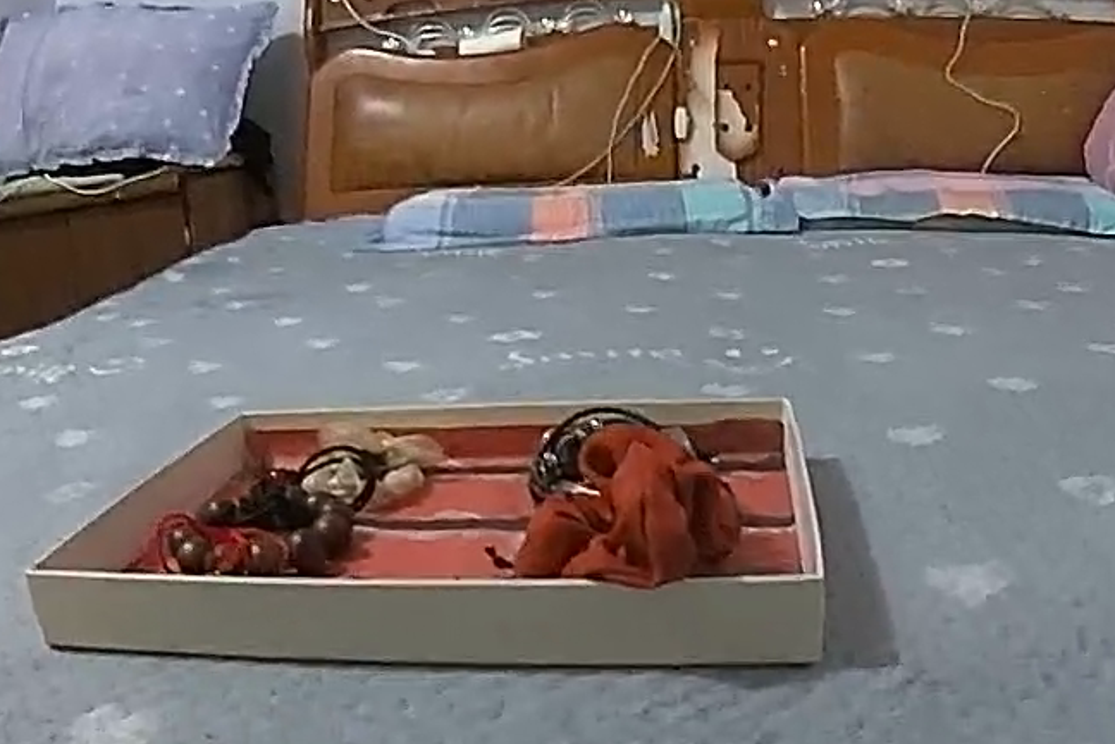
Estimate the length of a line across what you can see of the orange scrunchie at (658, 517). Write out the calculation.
Real size ≈ 7.4 cm
Opposite edges: (548, 498), (740, 515)
Size in pixels = √((740 - 548)² + (515 - 498)²) = 193 px
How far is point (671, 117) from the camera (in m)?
1.96
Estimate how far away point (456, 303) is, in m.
1.10
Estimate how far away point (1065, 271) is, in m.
1.26
